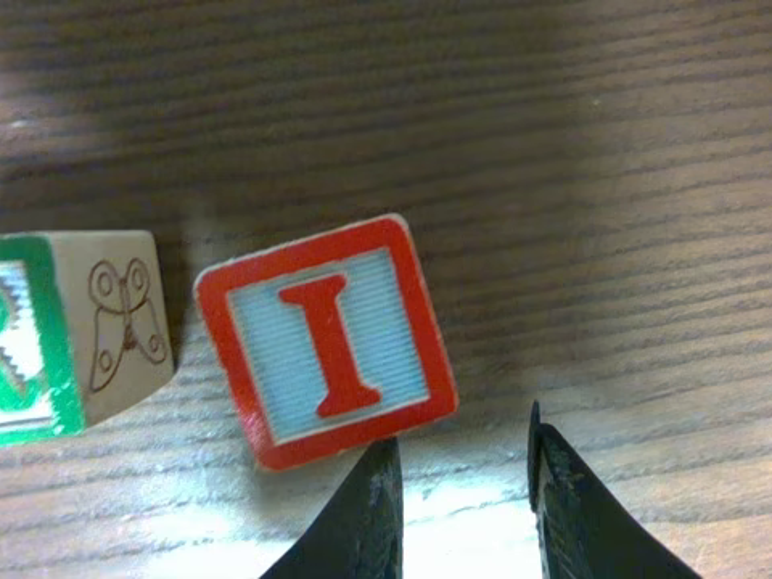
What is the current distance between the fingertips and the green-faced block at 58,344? ~2.5 in
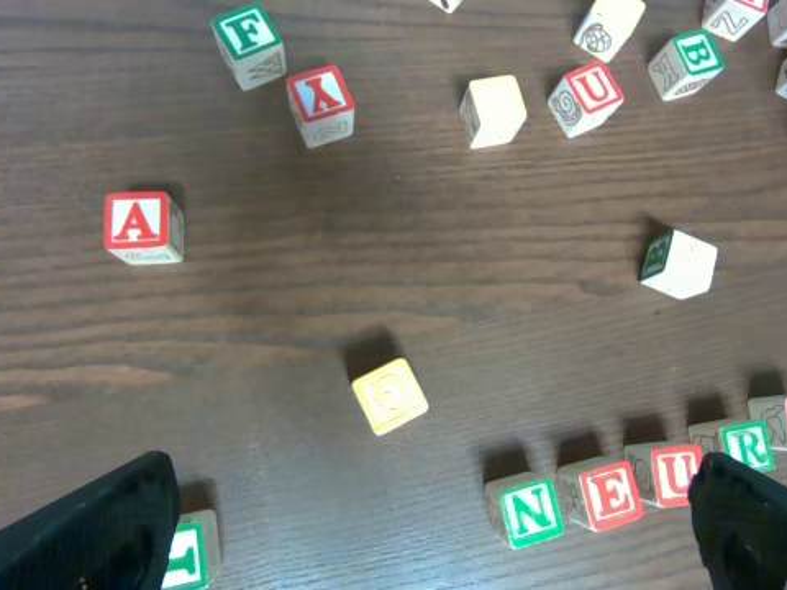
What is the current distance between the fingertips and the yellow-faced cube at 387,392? ~7.0 in
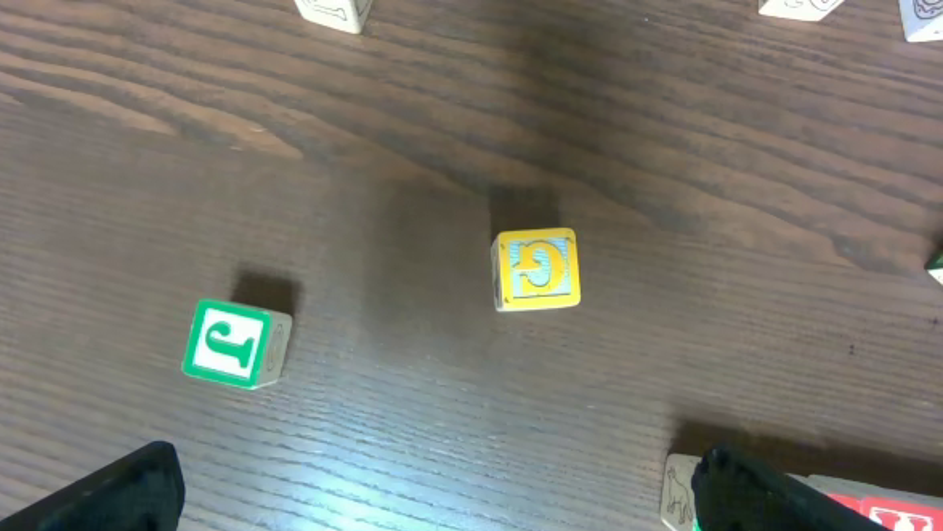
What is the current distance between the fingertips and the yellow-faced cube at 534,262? ~4.8 in
